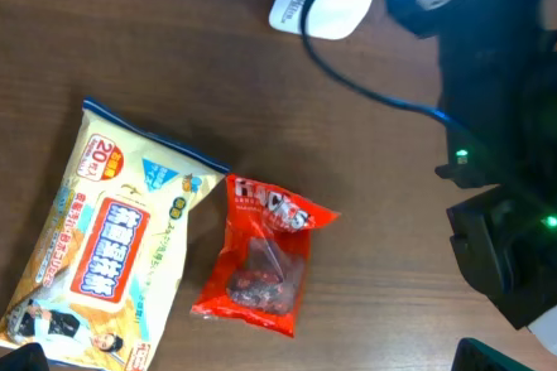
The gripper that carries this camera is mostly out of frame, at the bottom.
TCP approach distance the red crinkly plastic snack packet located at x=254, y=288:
23 centimeters.
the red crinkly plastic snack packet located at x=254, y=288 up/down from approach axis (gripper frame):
Down 14 centimeters.
